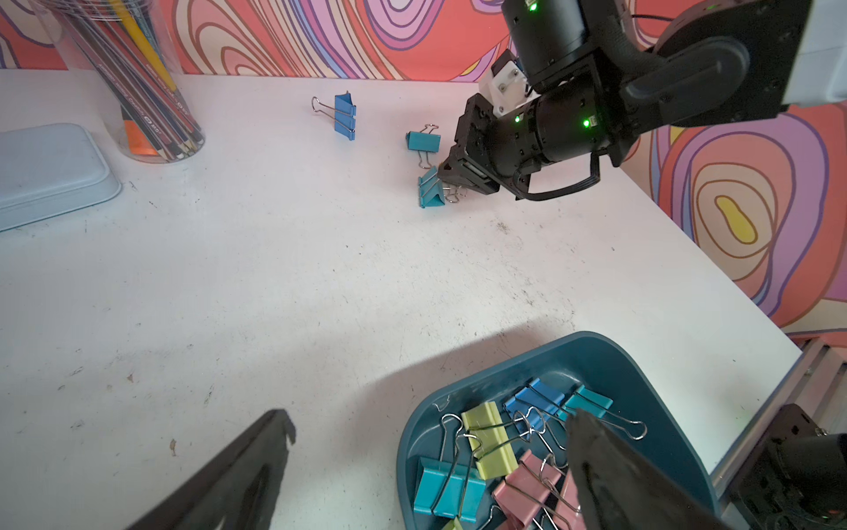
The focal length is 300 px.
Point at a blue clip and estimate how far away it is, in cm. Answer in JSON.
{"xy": [430, 188], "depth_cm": 40.9}
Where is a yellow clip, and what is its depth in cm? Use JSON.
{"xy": [498, 464], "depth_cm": 23.7}
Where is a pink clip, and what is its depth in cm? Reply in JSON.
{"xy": [522, 488], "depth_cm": 24.2}
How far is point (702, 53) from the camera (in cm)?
17.0
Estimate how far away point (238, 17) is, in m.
0.440
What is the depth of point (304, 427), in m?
0.240
